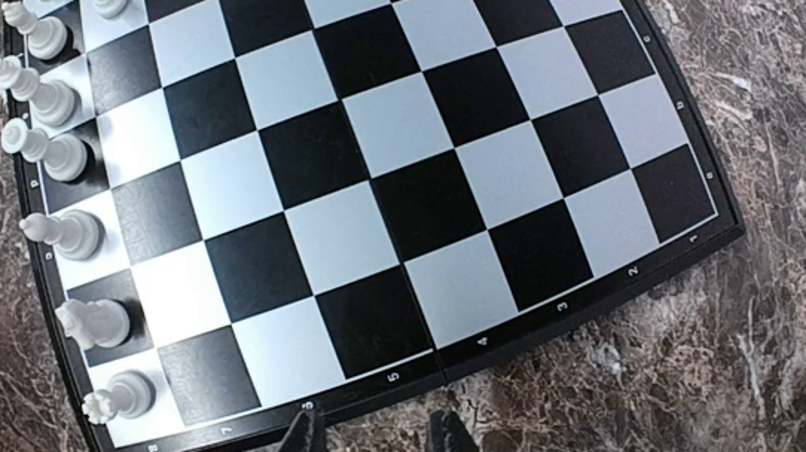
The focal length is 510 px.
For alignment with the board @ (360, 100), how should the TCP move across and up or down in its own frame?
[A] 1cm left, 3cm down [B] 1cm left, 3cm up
[B] 1cm left, 3cm up
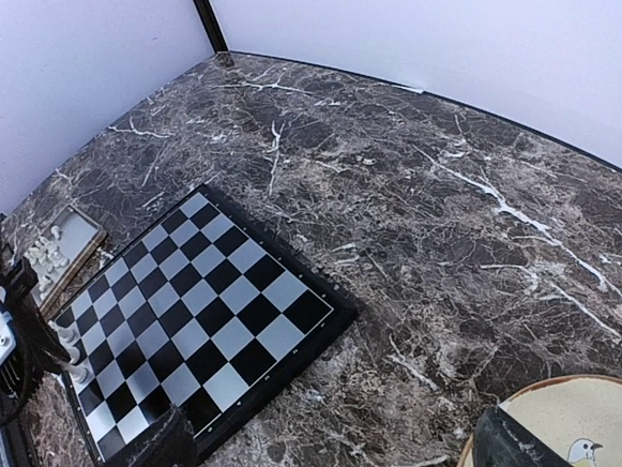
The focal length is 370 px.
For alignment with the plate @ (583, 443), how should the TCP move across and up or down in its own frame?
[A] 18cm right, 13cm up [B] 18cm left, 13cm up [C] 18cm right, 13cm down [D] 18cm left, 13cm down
[C] 18cm right, 13cm down
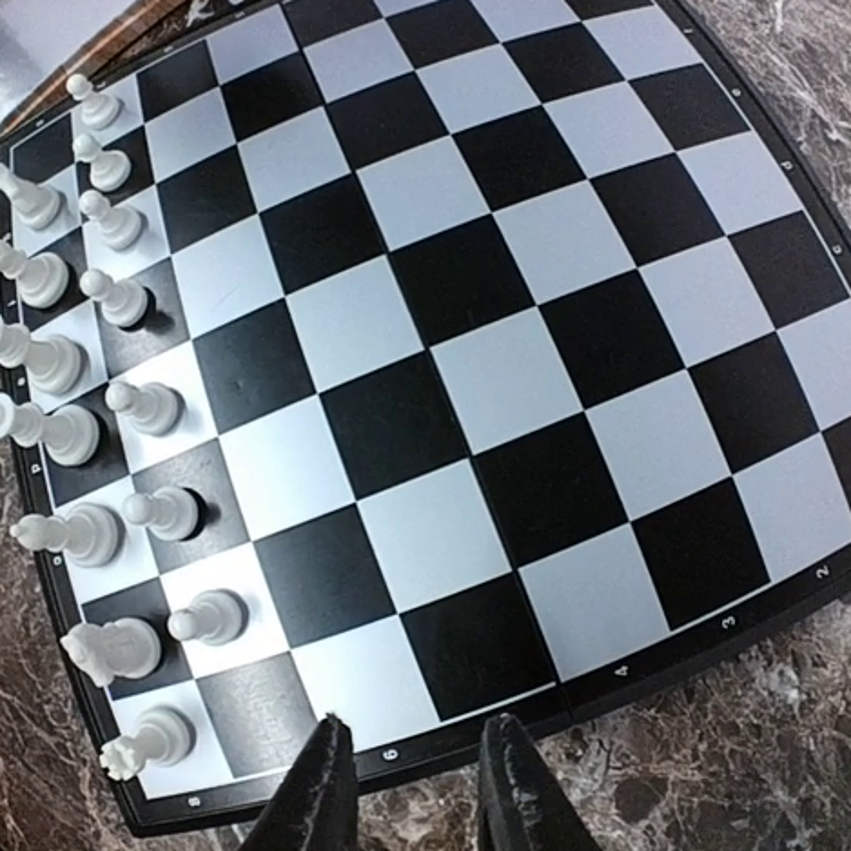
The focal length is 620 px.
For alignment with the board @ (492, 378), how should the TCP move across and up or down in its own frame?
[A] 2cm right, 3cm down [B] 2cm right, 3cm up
[B] 2cm right, 3cm up
